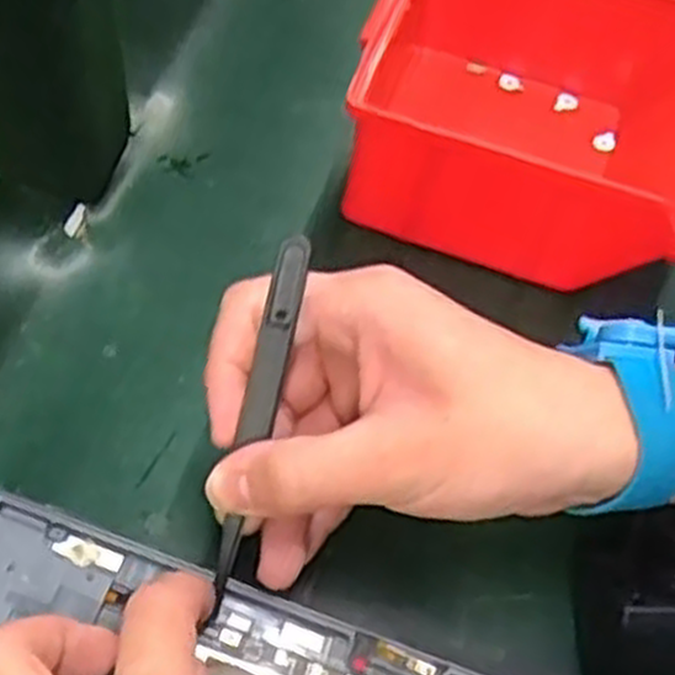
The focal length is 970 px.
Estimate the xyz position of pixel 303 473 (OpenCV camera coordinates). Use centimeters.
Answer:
(-0.9, 3.6, 25.7)

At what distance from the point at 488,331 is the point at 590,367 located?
0.101ft

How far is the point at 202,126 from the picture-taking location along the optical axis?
0.420 metres

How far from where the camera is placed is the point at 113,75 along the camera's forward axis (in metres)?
0.368

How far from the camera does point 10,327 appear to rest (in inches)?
14.05

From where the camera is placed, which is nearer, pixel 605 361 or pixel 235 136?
pixel 605 361

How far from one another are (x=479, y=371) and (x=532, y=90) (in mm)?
225

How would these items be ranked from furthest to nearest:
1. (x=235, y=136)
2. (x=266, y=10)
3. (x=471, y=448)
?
(x=266, y=10) → (x=235, y=136) → (x=471, y=448)

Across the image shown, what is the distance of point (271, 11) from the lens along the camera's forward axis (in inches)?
18.45

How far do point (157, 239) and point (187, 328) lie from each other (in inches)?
1.62

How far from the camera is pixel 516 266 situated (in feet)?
1.280

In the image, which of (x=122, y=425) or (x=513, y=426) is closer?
(x=513, y=426)

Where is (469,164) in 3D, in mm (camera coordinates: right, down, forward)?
(46, -60, 349)

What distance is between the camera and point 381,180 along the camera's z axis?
1.222ft

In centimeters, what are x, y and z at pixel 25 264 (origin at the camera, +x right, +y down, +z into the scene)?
(-12.0, -2.8, 36.7)

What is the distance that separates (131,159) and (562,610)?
241mm

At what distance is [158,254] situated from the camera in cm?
37.8

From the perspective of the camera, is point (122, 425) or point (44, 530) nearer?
point (44, 530)

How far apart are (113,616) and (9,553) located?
3.7cm

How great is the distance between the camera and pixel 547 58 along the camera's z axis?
444mm

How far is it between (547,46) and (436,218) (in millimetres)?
112

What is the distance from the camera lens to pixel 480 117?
17.49 inches

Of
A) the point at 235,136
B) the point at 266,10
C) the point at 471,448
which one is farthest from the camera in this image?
the point at 266,10
